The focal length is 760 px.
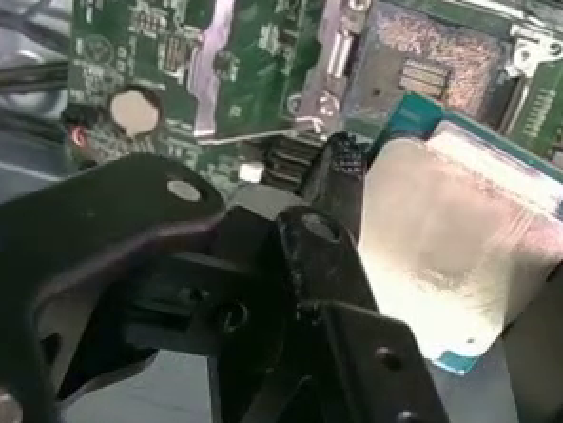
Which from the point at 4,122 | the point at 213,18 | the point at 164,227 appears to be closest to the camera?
the point at 164,227

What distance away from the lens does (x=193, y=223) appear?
0.331ft

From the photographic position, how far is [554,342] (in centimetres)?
13.2

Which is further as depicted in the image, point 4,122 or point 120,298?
point 4,122

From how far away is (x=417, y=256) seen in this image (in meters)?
0.14

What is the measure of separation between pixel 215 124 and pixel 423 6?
103 mm

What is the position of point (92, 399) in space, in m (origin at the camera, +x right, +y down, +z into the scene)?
(-0.060, 0.060, 0.248)

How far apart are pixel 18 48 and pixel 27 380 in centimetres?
31.5

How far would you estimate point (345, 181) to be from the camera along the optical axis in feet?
0.43

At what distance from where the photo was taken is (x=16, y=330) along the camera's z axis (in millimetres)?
72

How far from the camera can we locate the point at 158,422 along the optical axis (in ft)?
0.80

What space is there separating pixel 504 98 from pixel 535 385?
20.3 centimetres

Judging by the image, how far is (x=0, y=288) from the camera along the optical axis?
76 millimetres

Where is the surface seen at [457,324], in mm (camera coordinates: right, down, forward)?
(36, 23, 152)

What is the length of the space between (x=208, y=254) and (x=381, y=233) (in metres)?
0.05

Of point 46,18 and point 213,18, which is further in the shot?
point 46,18

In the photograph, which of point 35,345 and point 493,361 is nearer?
point 35,345

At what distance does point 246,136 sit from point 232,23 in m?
0.05

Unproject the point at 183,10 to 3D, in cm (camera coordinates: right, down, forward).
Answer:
(-3.8, -7.9, 31.8)

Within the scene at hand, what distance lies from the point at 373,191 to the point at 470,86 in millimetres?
187

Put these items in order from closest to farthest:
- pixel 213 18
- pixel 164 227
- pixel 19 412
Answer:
1. pixel 19 412
2. pixel 164 227
3. pixel 213 18

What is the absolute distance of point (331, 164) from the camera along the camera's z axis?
0.14 m

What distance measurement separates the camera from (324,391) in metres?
0.08
